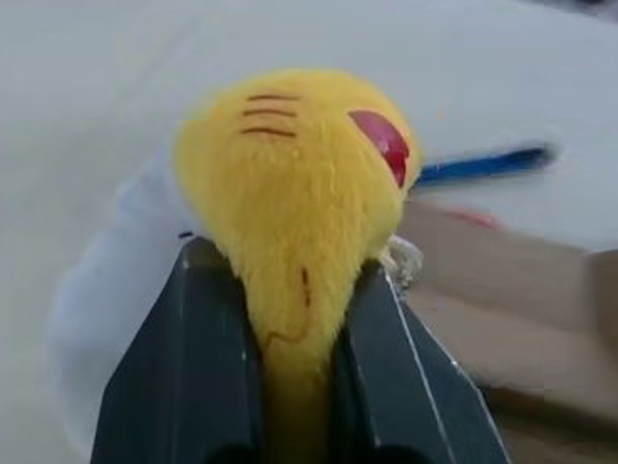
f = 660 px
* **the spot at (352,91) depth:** 4 in.
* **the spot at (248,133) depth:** 3 in.
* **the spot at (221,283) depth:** 3 in.
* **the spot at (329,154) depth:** 3 in.
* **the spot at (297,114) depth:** 3 in.
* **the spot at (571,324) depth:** 13 in.
